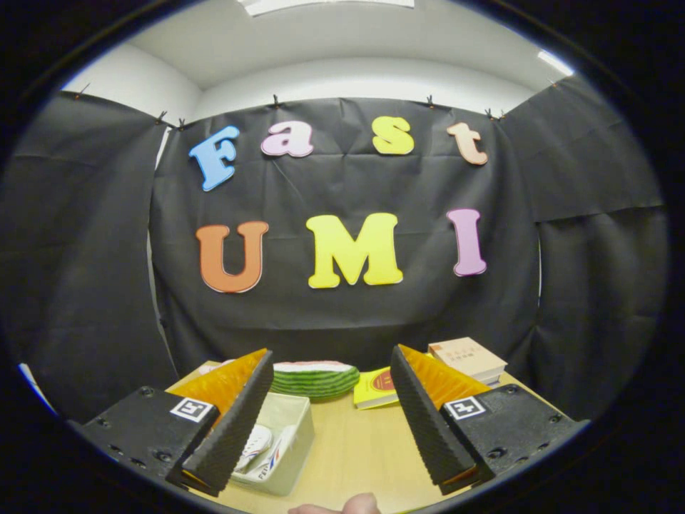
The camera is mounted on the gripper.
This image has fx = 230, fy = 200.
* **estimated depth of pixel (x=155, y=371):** 67.7 centimetres
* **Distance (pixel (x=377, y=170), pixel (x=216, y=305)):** 95.2 centimetres
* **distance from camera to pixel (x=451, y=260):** 88.8 centimetres
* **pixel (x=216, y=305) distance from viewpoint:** 86.8 centimetres
